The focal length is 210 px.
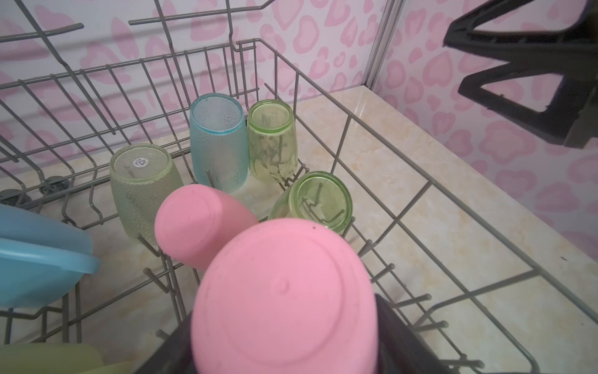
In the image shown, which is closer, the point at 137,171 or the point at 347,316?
the point at 347,316

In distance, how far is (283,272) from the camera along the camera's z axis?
7.1 centimetres

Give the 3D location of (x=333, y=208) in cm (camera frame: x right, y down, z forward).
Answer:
(4.1, 1.9, 20.2)

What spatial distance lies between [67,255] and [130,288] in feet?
0.322

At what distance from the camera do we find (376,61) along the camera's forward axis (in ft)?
2.019

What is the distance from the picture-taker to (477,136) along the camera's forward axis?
19.06 inches

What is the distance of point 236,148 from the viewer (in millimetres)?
249

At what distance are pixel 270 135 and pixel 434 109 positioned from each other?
50.8 centimetres

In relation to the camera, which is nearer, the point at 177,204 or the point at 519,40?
the point at 519,40

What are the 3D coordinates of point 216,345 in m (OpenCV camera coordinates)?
(-0.021, 0.043, 0.061)

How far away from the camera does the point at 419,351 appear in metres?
0.062

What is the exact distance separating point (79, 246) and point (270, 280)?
0.284m

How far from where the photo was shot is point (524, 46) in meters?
0.107

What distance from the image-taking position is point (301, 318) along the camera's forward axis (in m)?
0.063

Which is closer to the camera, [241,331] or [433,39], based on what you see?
[241,331]

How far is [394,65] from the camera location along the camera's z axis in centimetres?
60.0

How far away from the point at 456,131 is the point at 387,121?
16.7cm

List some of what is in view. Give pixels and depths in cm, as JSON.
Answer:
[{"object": "greyish cup", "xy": [142, 188], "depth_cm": 20.4}, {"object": "pink cup", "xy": [284, 298], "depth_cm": 6.7}, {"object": "teal cup", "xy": [216, 142], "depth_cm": 22.7}]
